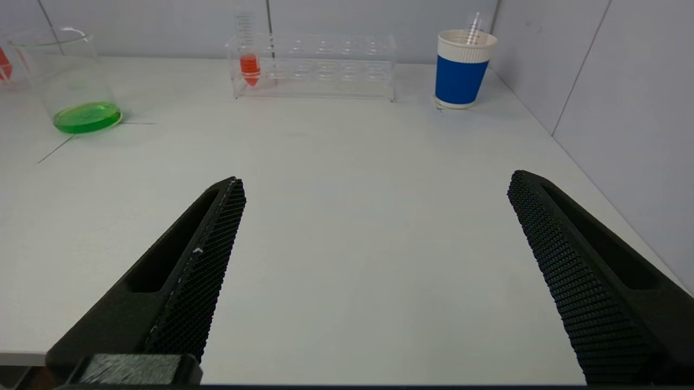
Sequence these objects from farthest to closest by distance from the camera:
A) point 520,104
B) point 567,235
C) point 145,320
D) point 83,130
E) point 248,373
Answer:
point 520,104, point 83,130, point 248,373, point 567,235, point 145,320

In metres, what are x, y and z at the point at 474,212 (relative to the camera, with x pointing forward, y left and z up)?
(0.326, -0.115, -0.012)

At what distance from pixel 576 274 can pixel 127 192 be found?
373mm

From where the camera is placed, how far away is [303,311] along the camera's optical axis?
24.1 cm

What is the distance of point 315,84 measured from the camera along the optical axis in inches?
20.90

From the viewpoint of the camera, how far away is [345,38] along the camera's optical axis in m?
0.641

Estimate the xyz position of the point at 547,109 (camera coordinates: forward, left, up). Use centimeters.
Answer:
(45.8, -25.9, 11.8)

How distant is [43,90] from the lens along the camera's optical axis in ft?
1.292

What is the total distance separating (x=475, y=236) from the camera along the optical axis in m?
0.302

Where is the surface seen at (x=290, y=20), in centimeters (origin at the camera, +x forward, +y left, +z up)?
(62.5, 10.4, 31.8)

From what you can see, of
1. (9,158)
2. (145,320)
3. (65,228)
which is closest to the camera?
(145,320)

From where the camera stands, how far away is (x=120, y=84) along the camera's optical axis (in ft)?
1.814

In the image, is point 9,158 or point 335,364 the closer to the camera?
point 335,364

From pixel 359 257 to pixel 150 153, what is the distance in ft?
0.902

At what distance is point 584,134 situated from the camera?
1.257 feet

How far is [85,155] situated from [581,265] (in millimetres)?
468

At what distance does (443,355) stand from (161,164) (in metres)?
0.333

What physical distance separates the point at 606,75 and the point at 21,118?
0.688 metres

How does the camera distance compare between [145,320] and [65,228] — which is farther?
[65,228]

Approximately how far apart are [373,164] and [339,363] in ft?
0.730

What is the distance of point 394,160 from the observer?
394 millimetres

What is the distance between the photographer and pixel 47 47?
1.202ft

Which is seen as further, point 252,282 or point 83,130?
point 83,130
